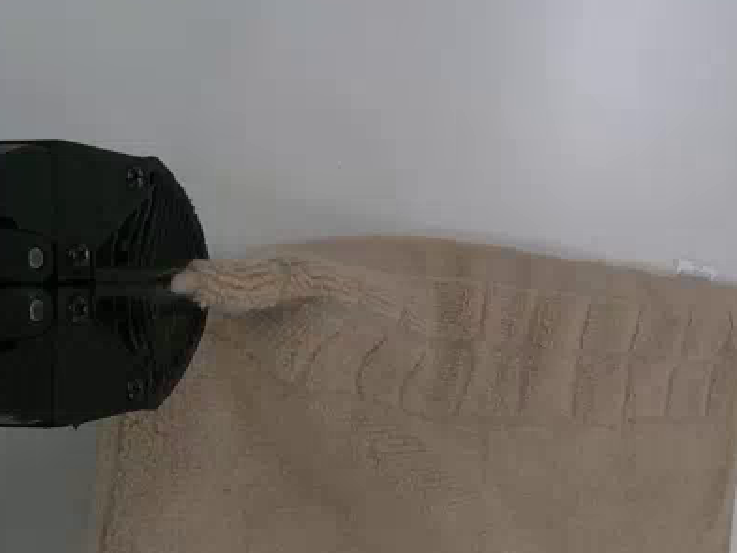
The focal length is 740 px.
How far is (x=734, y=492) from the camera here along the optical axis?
36.6 centimetres

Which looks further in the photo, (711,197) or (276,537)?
(711,197)

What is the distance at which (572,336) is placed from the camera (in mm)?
313

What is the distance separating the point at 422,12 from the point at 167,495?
19.3 cm

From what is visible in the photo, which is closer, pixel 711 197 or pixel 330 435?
pixel 330 435

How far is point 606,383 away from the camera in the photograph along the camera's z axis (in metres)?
0.324

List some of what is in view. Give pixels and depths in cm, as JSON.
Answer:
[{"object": "towel", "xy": [512, 535], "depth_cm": 30.9}]

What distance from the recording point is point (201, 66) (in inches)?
9.61

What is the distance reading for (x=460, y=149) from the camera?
285 mm

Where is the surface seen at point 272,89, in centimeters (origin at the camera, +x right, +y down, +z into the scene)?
(-3.2, -6.3, 25.4)

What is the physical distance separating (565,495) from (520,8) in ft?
0.688

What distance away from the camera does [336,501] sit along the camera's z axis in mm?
277

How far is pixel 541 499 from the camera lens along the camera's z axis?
315 millimetres

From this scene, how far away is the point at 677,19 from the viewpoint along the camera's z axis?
0.322 m

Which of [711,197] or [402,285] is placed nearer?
[402,285]

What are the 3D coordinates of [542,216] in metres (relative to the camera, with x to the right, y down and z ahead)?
(0.073, -0.025, 0.304)

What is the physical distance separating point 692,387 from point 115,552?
26.2 centimetres

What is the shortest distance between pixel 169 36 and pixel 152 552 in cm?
16.8
